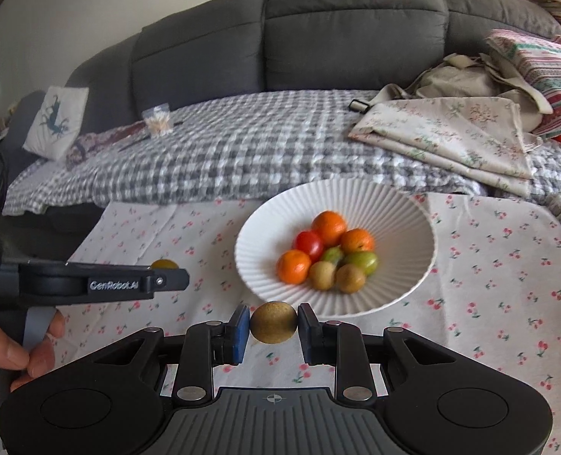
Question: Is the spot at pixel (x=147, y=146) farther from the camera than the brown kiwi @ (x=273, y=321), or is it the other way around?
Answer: Farther: the spot at pixel (x=147, y=146)

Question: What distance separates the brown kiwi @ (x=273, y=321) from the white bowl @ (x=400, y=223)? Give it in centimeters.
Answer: Around 23.7 centimeters.

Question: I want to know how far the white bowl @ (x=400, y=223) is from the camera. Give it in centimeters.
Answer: Close to 30.8 centimeters.

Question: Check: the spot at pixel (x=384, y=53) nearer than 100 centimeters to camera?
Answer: Yes.

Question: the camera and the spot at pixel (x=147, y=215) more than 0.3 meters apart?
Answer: Yes.

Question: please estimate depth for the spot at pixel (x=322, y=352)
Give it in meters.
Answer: I'd say 0.092 meters.

